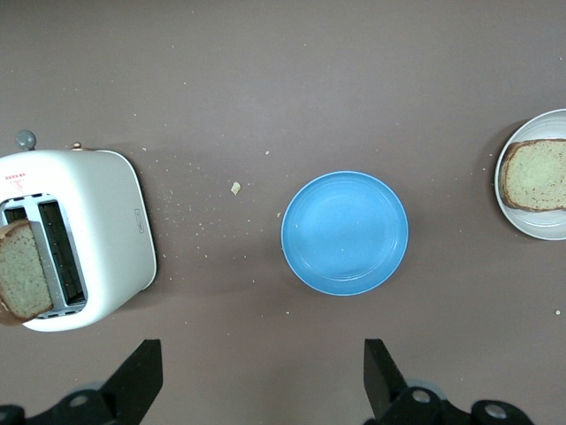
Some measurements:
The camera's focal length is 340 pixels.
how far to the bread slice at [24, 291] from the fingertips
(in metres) 0.353
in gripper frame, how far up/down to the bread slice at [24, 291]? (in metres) down 0.040
